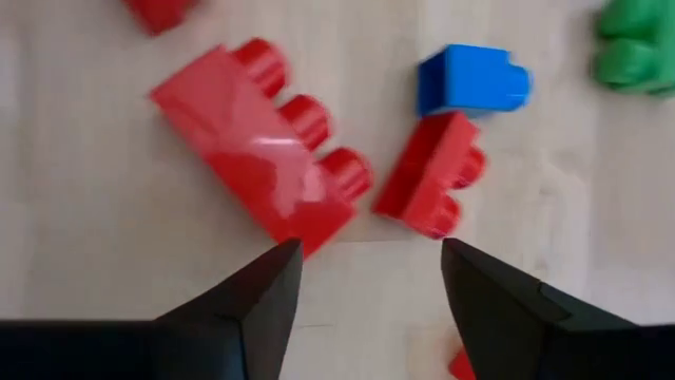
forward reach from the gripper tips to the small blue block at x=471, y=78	88 mm.
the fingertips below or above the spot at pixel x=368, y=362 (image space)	Above.
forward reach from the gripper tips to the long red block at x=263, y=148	48 mm.
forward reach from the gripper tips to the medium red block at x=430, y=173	66 mm.
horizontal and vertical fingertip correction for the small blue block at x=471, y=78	57 mm right, 49 mm up.
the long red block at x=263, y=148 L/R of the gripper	Left.
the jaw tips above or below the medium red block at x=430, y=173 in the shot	Below.
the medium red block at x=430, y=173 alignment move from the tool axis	34 mm right, 4 mm up.
